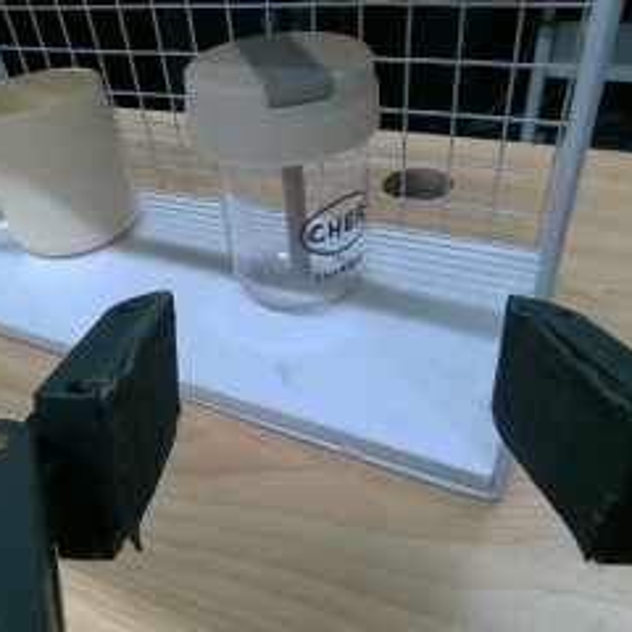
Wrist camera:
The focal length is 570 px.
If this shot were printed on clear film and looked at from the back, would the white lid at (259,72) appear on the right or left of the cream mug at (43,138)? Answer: Left
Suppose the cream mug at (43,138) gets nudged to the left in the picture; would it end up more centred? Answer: No
